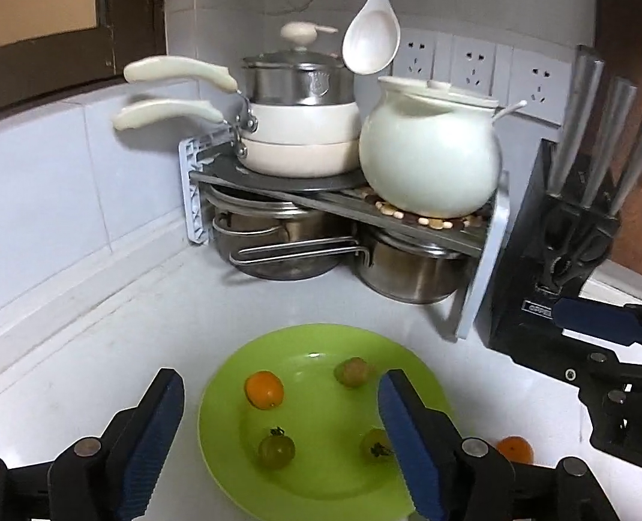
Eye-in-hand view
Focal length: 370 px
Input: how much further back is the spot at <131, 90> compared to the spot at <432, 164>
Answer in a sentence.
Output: The range offset of the spot at <131, 90> beyond the spot at <432, 164> is 6.1 cm.
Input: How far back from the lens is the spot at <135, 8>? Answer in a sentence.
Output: The photo places the spot at <135, 8> at a depth of 38.3 cm.
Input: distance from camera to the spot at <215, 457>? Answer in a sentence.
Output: Relative to the camera, the spot at <215, 457> sits at a depth of 24.7 cm.
